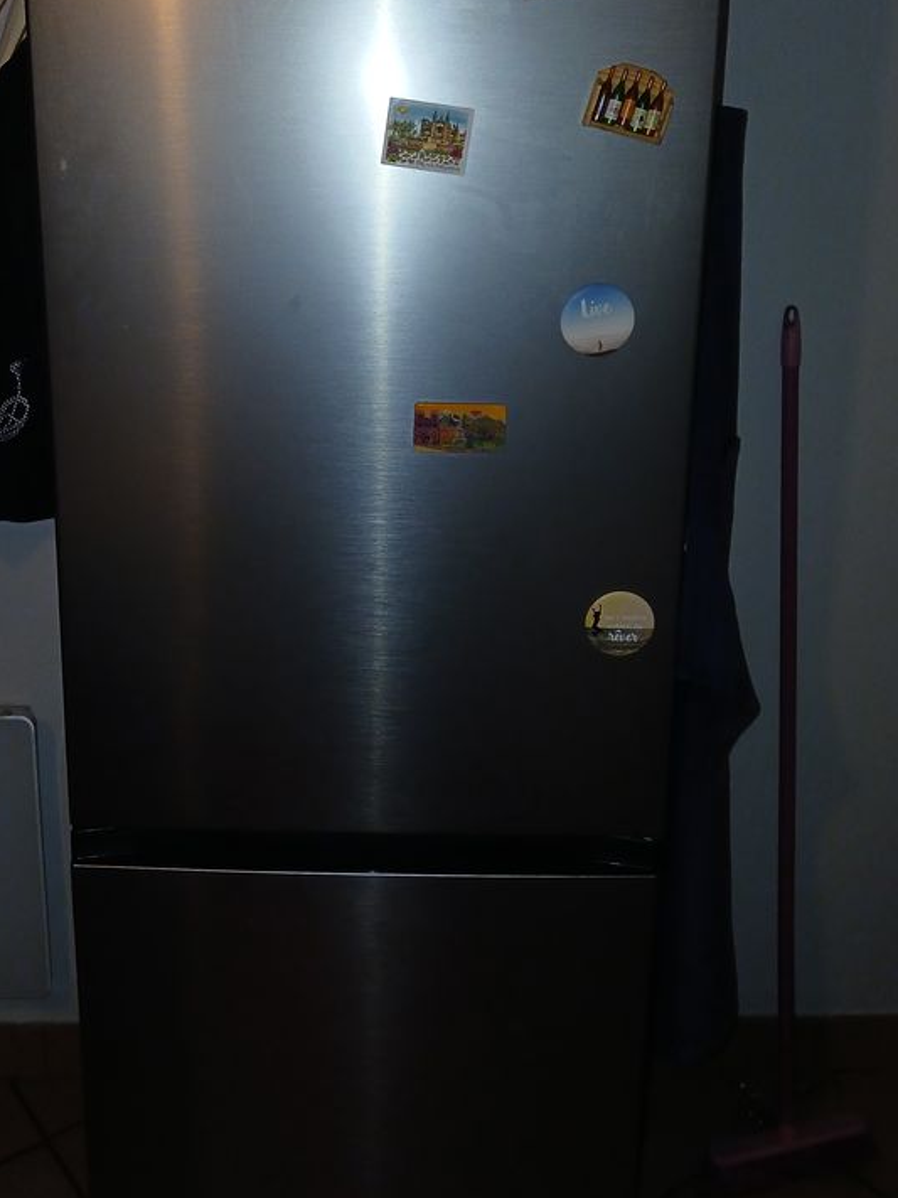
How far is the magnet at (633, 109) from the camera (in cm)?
105.4
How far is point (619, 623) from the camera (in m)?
1.160
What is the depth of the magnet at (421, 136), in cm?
106.5
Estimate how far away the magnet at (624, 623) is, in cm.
116.3
